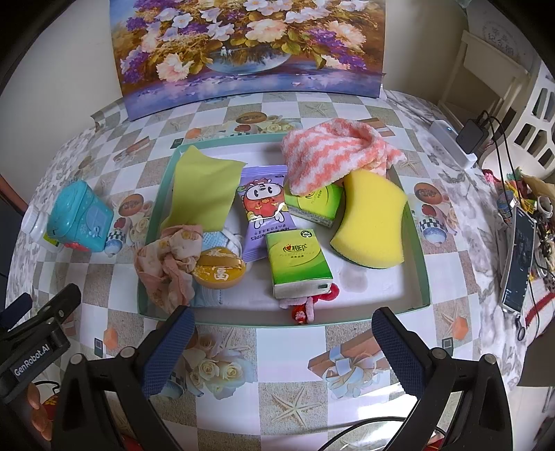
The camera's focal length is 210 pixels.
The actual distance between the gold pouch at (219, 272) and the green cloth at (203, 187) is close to 8.1 centimeters.
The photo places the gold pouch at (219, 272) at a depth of 17.8 centimeters.
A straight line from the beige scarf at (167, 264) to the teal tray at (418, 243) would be 24.4 centimeters long.
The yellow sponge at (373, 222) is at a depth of 19.1 centimeters.
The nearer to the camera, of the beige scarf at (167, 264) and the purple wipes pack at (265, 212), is the beige scarf.
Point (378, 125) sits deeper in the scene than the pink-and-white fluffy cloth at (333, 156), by 12.7 centimeters.
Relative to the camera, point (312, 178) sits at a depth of 19.3 centimeters.
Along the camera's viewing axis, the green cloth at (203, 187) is 18.6 centimeters out.
